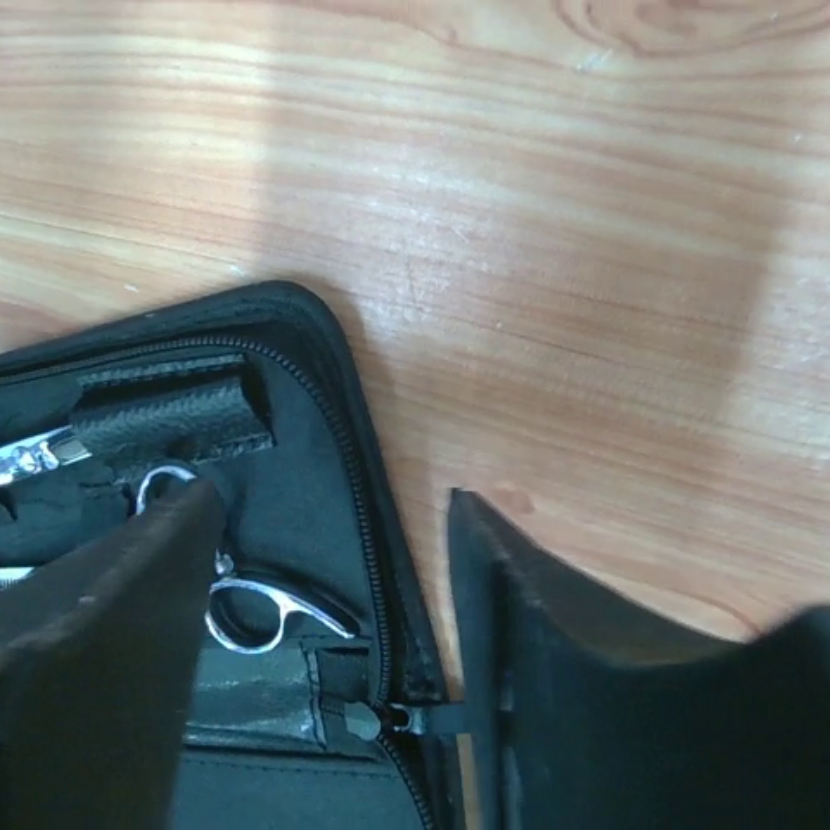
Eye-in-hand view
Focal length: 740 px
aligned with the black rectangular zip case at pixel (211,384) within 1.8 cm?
nope
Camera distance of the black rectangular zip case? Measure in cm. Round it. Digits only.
17
